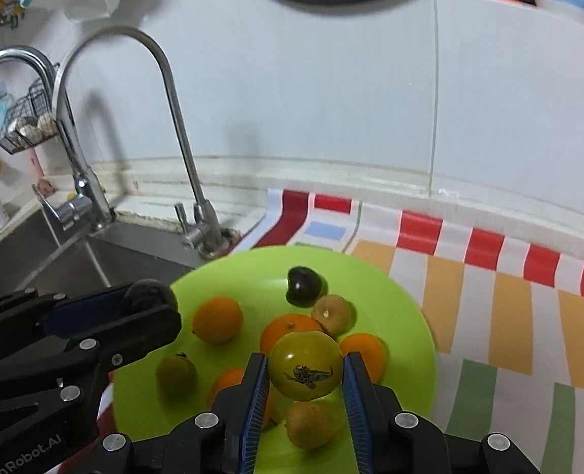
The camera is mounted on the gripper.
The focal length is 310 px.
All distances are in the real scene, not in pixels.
[request] Distance, the spot at 50,206 to the spot at 393,441?
[reply] 53.4 cm
[request] The spot at 221,45 from the spot at 84,170, distance?
[reply] 29.9 cm
[request] Estimate how far from the lens the spot at 393,441 is.
[reply] 6.2 cm
[request] Distance from camera: which is greater, the spot at 40,209 or the spot at 84,170?
[reply] The spot at 40,209
[request] Compare the depth of the spot at 55,363 and the spot at 221,45; which is closer to the camera?
[reply] The spot at 55,363
